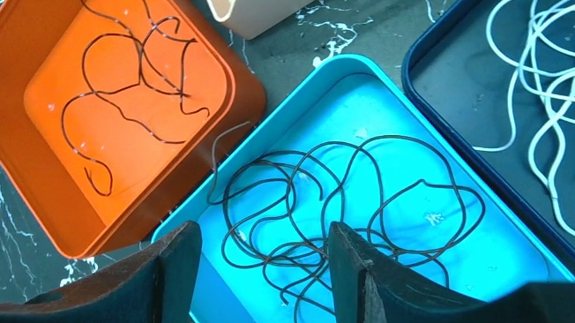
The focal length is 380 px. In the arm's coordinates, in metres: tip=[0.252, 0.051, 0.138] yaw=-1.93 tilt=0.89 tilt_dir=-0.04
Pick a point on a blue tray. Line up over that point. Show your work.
Blue tray: at (347, 106)
Going straight down, the gripper lands at: (331, 202)
Gap right in the image ~ 0.011 m
Gap up in the image ~ 0.066 m
Image right, in the arm's axes = (cos(yaw), sin(yaw)) = (cos(-1.93), sin(-1.93)) = (-0.352, -0.936)
Image up, in the arm's axes = (-sin(yaw), cos(yaw)) = (0.936, -0.352)
Move = gap right * image right + gap up * image up = 0.011 * (-0.352, -0.936) + 0.066 * (0.936, -0.352) = (0.058, -0.034) m
New position = tip + move = (0.252, 0.051) + (0.058, -0.034) = (0.310, 0.017) m
Length of the move = sqrt(0.058**2 + (-0.034)**2) = 0.067 m
Lined up before the move (within 0.02 m)? 0.067 >= 0.02, so no
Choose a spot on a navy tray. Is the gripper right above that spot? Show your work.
Navy tray: at (456, 75)
Going straight down, the gripper lands at: (331, 202)
Gap right in the image ~ 0.079 m
Gap up in the image ~ 0.081 m
Image right, in the arm's axes = (cos(yaw), sin(yaw)) = (cos(-1.93), sin(-1.93)) = (-0.352, -0.936)
Image up, in the arm's axes = (-sin(yaw), cos(yaw)) = (0.936, -0.352)
Move = gap right * image right + gap up * image up = 0.079 * (-0.352, -0.936) + 0.081 * (0.936, -0.352) = (0.048, -0.102) m
New position = tip + move = (0.252, 0.051) + (0.048, -0.102) = (0.300, -0.051) m
Length of the move = sqrt(0.048**2 + (-0.102)**2) = 0.113 m
Lined up (within 0.02 m)? 0.113 >= 0.02, so no
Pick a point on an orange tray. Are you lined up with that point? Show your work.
Orange tray: at (20, 81)
Going straight down, the gripper lands at: (331, 202)
Gap right in the image ~ -0.279 m
Gap up in the image ~ 0.103 m
Image right, in the arm's axes = (cos(yaw), sin(yaw)) = (cos(-1.93), sin(-1.93)) = (-0.352, -0.936)
Image up, in the arm's axes = (-sin(yaw), cos(yaw)) = (0.936, -0.352)
Move = gap right * image right + gap up * image up = -0.279 * (-0.352, -0.936) + 0.103 * (0.936, -0.352) = (0.195, 0.225) m
New position = tip + move = (0.252, 0.051) + (0.195, 0.225) = (0.447, 0.276) m
Length of the move = sqrt(0.195**2 + 0.225**2) = 0.298 m
Lined up (within 0.02 m)? 0.298 >= 0.02, so no
